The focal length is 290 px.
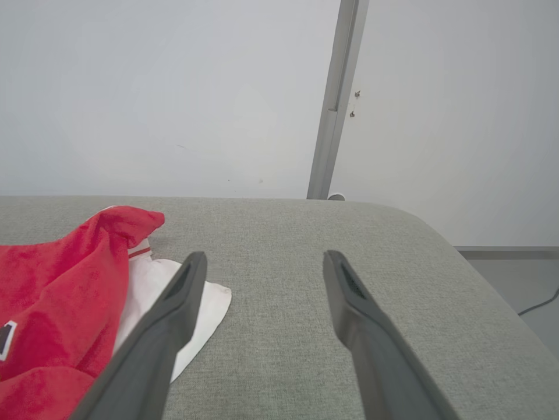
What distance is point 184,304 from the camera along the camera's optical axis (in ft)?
0.253

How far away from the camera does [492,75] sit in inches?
22.76

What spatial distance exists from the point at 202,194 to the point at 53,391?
0.476 meters

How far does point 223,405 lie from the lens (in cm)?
17.6

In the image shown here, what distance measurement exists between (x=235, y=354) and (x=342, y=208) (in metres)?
0.277

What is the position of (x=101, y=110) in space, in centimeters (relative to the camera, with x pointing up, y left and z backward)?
(16.8, 30.1, -45.7)

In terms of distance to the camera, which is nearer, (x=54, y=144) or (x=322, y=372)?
(x=322, y=372)

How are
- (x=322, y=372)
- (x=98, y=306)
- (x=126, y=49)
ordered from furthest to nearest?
(x=126, y=49)
(x=322, y=372)
(x=98, y=306)

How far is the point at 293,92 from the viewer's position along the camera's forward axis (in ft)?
1.617

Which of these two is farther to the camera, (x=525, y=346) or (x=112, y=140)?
(x=112, y=140)

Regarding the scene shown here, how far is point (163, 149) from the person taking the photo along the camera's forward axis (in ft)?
1.694

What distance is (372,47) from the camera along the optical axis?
1.689ft

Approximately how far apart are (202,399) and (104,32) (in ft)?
1.607

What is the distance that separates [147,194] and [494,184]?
31.55 inches

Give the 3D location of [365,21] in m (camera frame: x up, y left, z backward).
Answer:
(0.320, -0.145, -0.490)

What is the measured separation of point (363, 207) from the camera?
0.445m

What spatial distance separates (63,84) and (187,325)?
20.72 inches

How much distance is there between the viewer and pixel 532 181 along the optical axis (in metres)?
0.733

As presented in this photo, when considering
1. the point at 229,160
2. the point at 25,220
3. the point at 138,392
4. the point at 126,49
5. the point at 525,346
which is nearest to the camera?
the point at 138,392

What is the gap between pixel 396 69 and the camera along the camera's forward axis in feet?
1.784

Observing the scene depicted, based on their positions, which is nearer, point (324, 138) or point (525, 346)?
point (525, 346)

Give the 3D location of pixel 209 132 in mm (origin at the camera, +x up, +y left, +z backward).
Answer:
(142, 128, -514)

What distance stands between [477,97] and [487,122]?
0.069m
